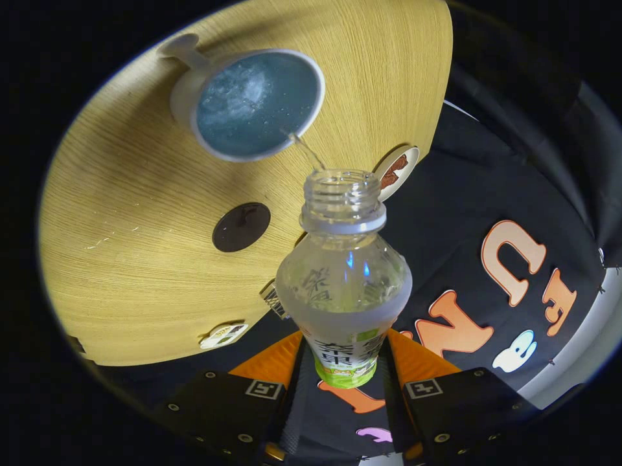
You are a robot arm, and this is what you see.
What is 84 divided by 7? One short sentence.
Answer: 84 divided by 7 is 12.
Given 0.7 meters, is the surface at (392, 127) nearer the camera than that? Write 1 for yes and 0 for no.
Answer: 1
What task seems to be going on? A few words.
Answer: pouring liquid into a cup
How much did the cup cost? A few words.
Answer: can't tell from the photo
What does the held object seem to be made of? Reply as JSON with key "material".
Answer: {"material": "clear plastic"}
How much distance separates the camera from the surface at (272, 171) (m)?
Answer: Around 0.275 meters
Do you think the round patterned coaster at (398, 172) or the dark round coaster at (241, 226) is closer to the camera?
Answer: The dark round coaster
